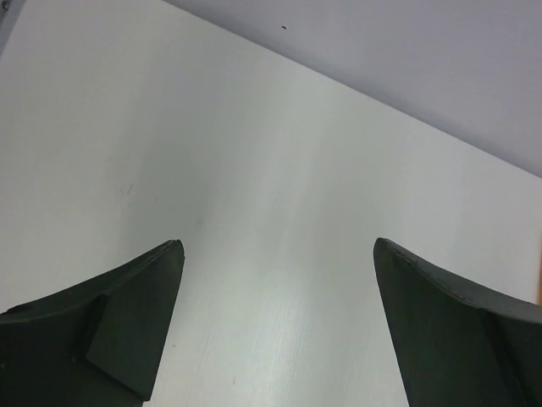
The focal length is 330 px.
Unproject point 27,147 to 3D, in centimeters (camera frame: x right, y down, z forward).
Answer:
(-26.8, -6.2, 35.4)

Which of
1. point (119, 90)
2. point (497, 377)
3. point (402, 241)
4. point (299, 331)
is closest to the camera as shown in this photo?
point (497, 377)

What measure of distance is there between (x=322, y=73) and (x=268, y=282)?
30.6cm

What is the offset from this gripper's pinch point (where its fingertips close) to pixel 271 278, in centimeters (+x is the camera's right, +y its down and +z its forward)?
(-0.6, 7.6, 27.6)

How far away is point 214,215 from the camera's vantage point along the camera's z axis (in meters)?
0.410

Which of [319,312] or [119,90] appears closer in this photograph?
[119,90]

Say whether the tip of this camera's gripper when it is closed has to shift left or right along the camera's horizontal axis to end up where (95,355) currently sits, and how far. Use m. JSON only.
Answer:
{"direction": "left", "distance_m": 0.044}

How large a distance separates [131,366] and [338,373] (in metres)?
0.408

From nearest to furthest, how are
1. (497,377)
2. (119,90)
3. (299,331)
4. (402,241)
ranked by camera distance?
1. (497,377)
2. (119,90)
3. (299,331)
4. (402,241)

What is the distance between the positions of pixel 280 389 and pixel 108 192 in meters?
0.320

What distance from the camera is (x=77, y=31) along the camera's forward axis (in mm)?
379

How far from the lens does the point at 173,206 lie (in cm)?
39.5

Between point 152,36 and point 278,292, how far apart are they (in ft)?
1.169

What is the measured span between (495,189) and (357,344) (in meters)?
0.359

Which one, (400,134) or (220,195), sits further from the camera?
(400,134)

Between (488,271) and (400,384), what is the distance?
238mm

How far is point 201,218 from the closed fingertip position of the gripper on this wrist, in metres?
0.271

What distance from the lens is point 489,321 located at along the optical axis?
6.7 cm

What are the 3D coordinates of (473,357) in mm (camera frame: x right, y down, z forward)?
(44, 34, 72)

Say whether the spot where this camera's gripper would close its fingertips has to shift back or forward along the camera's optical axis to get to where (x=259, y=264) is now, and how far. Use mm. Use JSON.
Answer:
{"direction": "forward", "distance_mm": 272}

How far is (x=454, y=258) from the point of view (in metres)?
0.519

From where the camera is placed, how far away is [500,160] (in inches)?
22.47

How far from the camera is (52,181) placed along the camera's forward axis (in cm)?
35.8

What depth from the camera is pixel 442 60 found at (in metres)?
0.388

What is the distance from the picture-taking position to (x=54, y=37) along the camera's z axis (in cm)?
37.2

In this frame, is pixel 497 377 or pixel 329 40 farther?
pixel 329 40

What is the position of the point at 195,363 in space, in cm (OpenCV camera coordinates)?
(-9.5, 18.8, 38.8)
